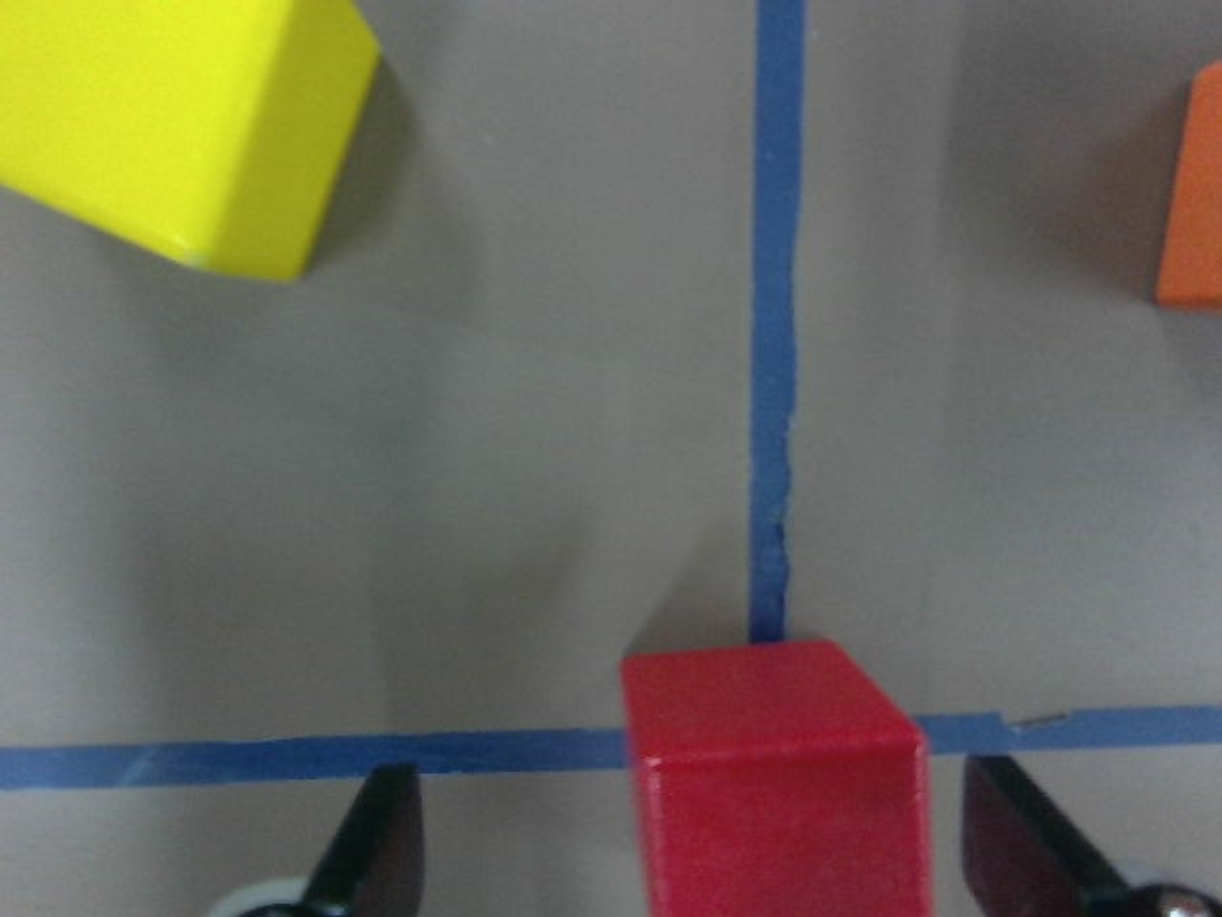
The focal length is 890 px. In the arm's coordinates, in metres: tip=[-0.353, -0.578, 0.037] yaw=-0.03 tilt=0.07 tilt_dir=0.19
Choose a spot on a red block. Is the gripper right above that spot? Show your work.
Red block: pixel (783, 778)
Going straight down, the gripper lands at: (684, 779)
Gap right in the picture ≈ 0.017 m
Gap up in the picture ≈ 0.003 m
Picture right, in the arm's axes = (cos(yaw), sin(yaw)) = (cos(-0.03), sin(-0.03)) = (1.000, -0.030)
Picture up, in the arm's axes = (-sin(yaw), cos(yaw)) = (0.030, 1.000)
Move = gap right × picture right + gap up × picture up = 0.017 × (1.000, -0.030) + 0.003 × (0.030, 1.000) = (0.017, 0.002) m
Target = tip + move = (-0.353, -0.578) + (0.017, 0.002) = (-0.336, -0.576) m
Distance to move = √(0.017² + 0.002²) = 0.017 m
Lined up (within 0.02 m)? 0.017 < 0.02, so yes
